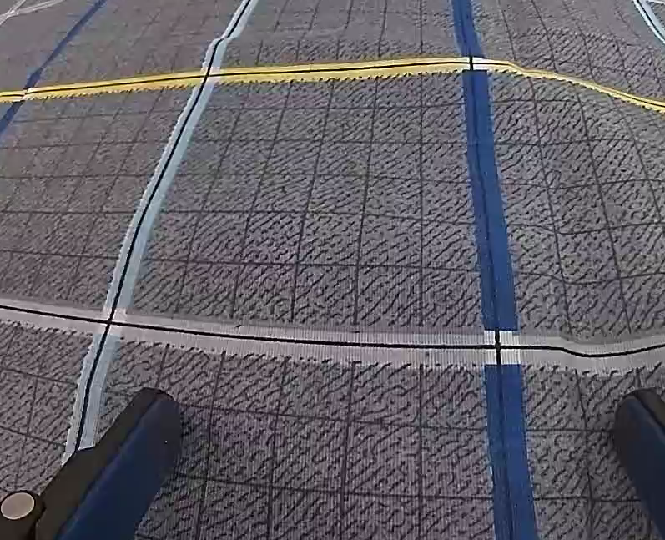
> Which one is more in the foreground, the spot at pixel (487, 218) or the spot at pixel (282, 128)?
the spot at pixel (487, 218)
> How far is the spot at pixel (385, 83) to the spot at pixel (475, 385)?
Best guess: 117 millimeters.
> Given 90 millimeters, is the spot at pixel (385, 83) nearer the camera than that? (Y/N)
N
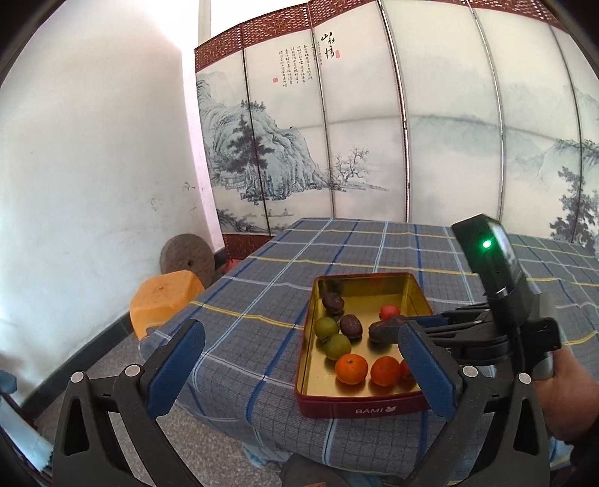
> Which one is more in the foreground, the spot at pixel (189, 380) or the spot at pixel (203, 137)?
the spot at pixel (189, 380)
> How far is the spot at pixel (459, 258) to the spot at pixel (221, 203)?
Best guess: 1675 millimeters.
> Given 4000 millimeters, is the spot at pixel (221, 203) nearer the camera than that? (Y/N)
Y
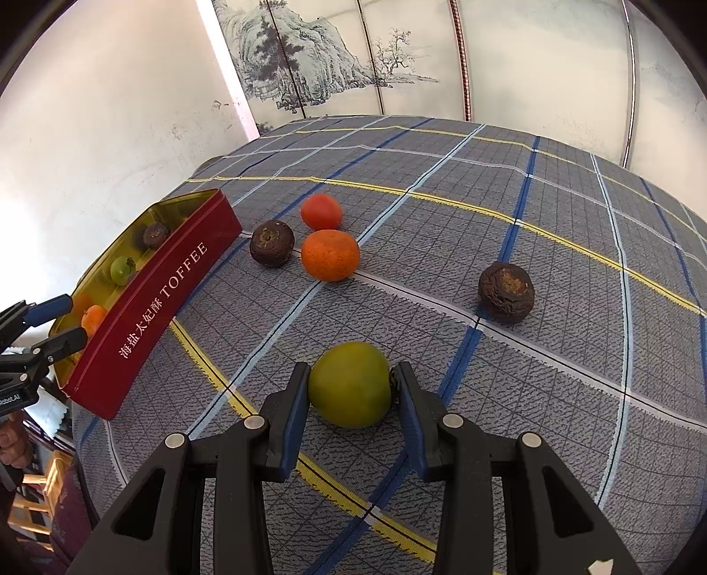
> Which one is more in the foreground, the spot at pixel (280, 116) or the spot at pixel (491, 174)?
the spot at pixel (491, 174)
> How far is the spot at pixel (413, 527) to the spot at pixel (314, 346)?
Best guess: 107 millimeters.
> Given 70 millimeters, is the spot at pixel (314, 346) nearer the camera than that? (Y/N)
N
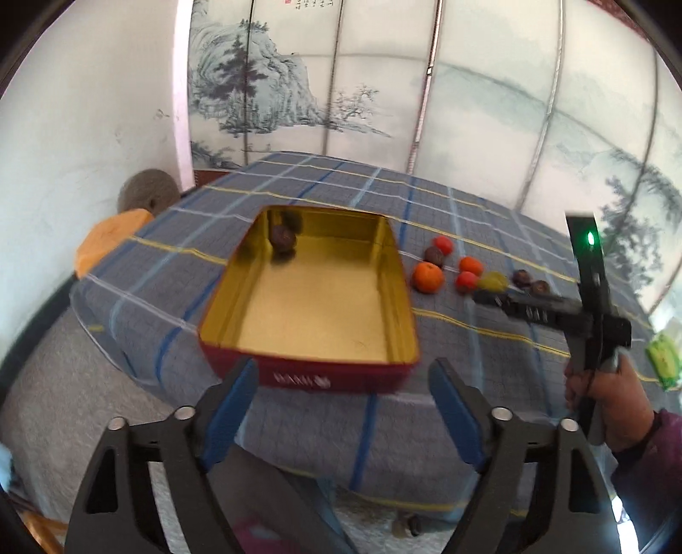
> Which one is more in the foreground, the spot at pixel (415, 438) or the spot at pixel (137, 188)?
the spot at pixel (415, 438)
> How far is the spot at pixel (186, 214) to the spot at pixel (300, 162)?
Best guess: 384 millimeters.
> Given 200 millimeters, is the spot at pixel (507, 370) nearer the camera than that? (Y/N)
N
